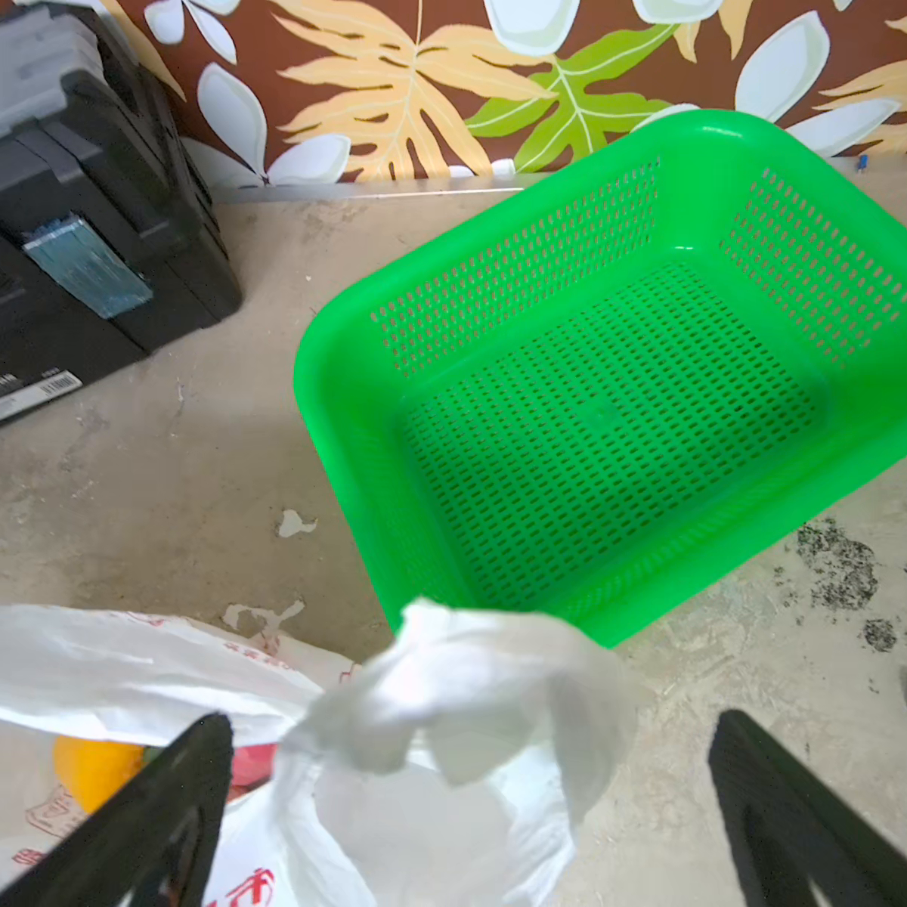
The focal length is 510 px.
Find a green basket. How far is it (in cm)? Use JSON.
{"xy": [629, 373], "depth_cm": 40.3}
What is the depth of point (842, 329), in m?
0.357
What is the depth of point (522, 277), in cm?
39.5
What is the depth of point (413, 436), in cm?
40.8
